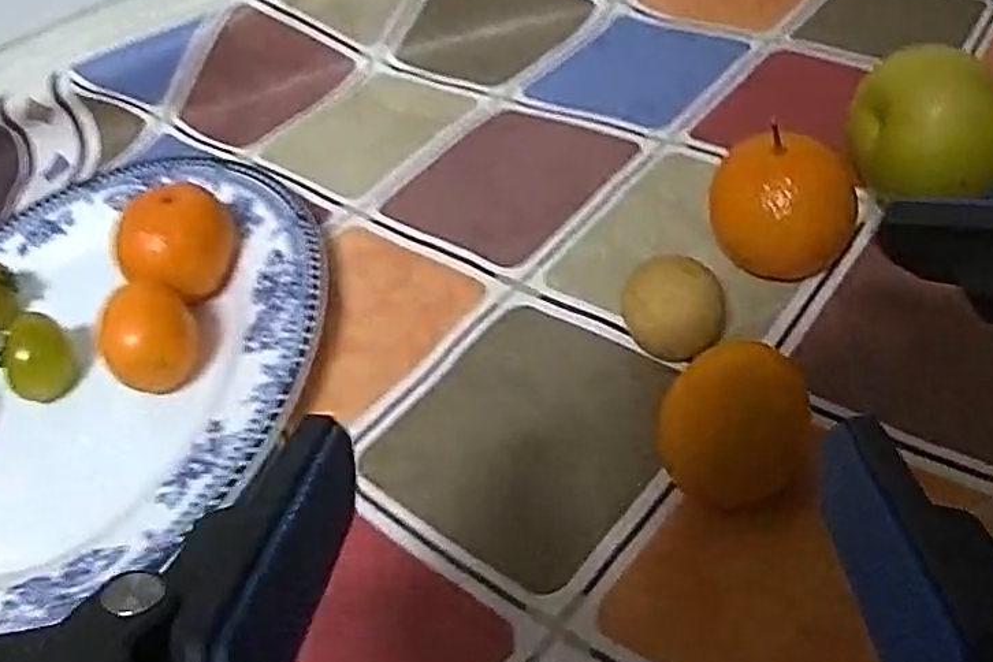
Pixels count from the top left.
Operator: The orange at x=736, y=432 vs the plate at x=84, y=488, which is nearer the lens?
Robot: orange
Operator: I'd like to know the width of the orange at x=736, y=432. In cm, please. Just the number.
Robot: 3.3
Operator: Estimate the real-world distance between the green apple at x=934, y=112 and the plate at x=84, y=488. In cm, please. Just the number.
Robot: 26.4
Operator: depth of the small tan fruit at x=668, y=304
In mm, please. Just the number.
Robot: 204
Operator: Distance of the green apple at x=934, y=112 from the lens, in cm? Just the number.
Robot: 21.3
